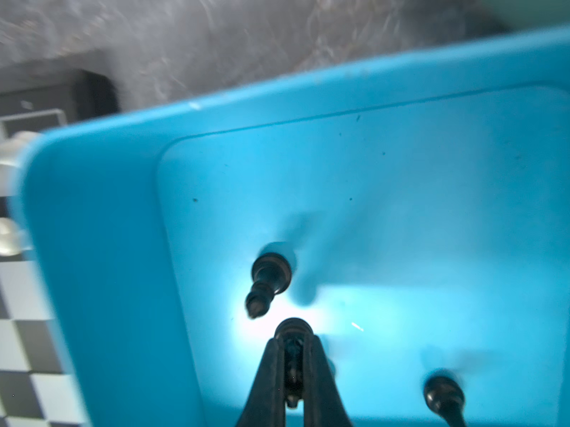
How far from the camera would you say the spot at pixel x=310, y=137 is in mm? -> 102 mm
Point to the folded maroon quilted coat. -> The camera can't see the folded maroon quilted coat from here.
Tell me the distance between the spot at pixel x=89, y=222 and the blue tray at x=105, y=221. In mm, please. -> 6 mm
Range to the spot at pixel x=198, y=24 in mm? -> 103 mm
